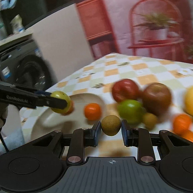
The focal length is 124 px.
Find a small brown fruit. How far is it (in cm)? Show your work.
Location: (111, 125)
Endpoints: (111, 115), (111, 136)
Apparent size = 136 - 115 = 21 px
Physical size ≈ 2.5 cm
Distance from the camera = focal length × physical size / apparent size = 124 × 2.5 / 21 = 14.8 cm
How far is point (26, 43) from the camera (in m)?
0.971
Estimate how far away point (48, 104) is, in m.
0.195
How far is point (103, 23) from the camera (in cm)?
77.1
